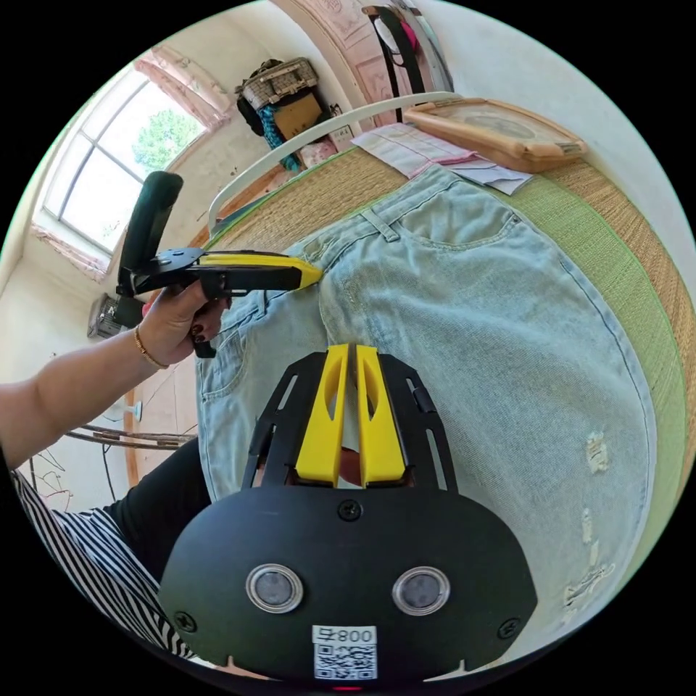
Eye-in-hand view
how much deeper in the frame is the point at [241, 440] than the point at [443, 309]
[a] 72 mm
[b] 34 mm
b
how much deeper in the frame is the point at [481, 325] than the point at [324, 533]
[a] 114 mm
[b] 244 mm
a
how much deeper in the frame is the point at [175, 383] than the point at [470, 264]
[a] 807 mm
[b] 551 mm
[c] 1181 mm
c
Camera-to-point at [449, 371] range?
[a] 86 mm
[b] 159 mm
b
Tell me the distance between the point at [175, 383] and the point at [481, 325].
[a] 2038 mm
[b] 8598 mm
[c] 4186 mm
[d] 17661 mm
a
